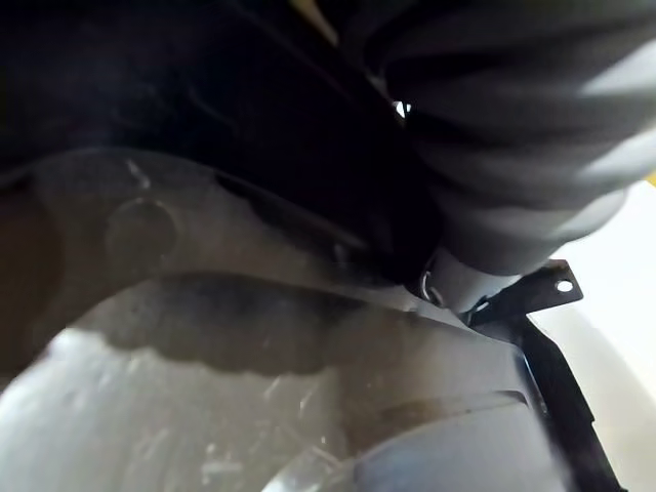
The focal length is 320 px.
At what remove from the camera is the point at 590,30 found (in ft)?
0.262

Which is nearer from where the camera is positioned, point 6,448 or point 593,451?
point 6,448

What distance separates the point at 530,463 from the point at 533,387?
41 millimetres

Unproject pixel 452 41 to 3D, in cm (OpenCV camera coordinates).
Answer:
(2.6, -4.9, 7.1)

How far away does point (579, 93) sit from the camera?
0.089 metres

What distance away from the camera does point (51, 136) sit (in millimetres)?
97

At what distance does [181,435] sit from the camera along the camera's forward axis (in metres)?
0.092

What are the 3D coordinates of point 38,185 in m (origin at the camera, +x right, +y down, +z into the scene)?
(-0.096, -0.026, 0.103)

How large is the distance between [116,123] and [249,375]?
103 mm

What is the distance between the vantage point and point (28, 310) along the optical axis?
91 mm

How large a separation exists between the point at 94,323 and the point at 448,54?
0.121 metres

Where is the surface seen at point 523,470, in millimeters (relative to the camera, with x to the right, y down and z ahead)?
(83, 91, 142)

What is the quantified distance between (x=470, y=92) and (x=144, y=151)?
10.5 cm

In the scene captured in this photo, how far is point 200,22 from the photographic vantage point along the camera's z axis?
9.2 centimetres

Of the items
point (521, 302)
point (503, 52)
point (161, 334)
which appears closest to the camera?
point (503, 52)

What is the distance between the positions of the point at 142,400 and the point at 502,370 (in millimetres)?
159

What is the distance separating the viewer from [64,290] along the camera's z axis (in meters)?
0.098

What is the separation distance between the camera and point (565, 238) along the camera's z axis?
3.65 inches

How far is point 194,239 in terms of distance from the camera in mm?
119

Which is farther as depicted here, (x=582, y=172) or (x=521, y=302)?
(x=521, y=302)

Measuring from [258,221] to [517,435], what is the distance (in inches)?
6.00

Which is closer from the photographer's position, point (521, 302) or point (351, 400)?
point (351, 400)

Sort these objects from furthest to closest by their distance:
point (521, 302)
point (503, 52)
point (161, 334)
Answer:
point (521, 302)
point (161, 334)
point (503, 52)
